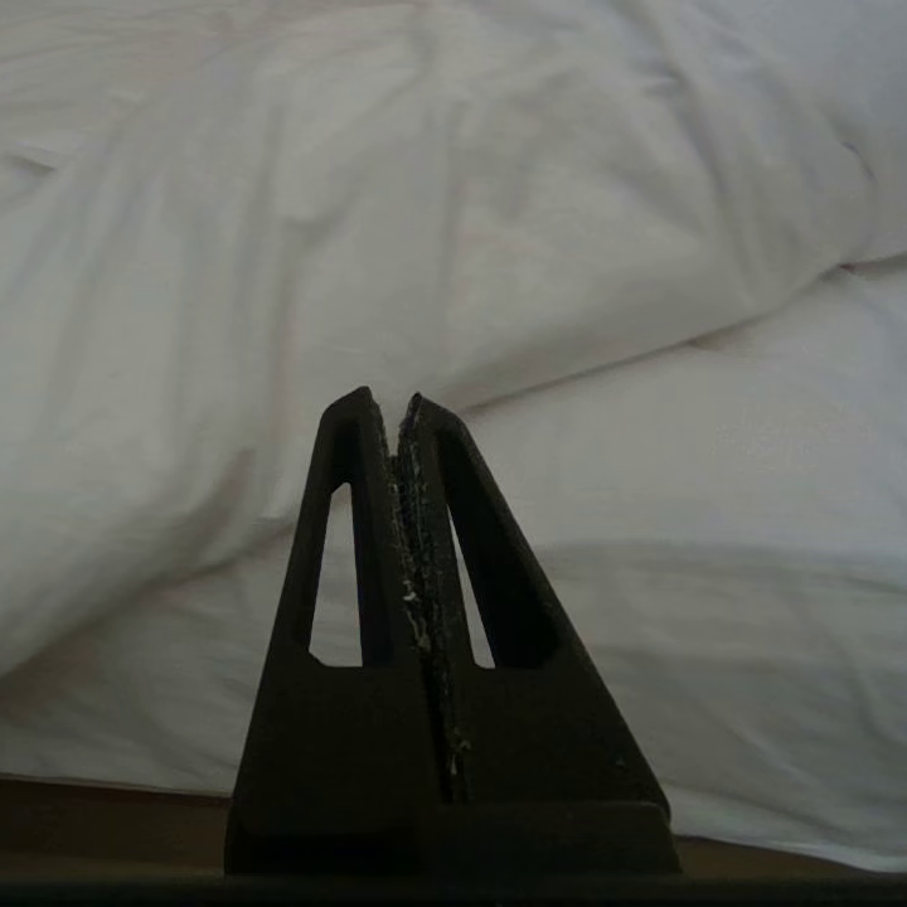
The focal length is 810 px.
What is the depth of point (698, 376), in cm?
47.6
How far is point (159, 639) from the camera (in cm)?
47.5
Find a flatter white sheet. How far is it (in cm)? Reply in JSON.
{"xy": [823, 495], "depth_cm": 41.9}
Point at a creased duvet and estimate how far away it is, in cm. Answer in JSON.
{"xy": [442, 199], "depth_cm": 39.5}
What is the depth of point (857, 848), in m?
0.482
